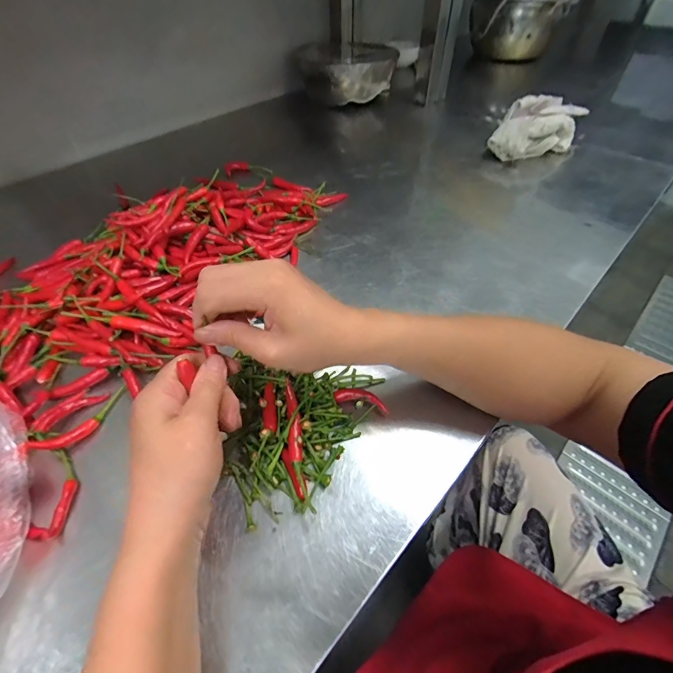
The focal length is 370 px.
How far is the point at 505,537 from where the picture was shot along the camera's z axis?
54.6 cm

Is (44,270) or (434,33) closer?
(44,270)

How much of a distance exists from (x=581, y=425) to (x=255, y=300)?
0.894 feet

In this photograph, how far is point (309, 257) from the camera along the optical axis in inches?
19.30

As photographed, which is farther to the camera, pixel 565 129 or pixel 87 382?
pixel 565 129

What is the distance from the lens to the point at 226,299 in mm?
243

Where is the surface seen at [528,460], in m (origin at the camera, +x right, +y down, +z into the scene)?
(0.307, 0.199, 0.596)

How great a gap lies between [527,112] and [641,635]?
75.2 cm

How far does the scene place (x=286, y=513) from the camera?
0.287 meters

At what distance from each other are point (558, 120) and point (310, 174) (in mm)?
509

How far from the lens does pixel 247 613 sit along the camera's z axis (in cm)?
24.7

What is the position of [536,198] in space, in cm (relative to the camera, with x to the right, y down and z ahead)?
(31.9, -22.1, 59.5)

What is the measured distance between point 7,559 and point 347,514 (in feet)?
0.752

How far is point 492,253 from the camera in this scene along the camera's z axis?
0.504m

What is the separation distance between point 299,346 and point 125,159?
74.8cm

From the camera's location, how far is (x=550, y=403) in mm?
298

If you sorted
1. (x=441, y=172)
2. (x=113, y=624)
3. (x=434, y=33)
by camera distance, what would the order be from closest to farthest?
(x=113, y=624) → (x=441, y=172) → (x=434, y=33)

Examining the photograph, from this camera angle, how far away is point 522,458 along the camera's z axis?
0.600m

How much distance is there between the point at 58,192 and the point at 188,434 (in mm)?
717

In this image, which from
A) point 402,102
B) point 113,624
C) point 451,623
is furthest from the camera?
point 402,102

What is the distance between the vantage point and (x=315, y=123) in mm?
874

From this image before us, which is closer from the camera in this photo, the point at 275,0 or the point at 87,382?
the point at 87,382

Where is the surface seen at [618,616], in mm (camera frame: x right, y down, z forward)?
(337, 335, 445)
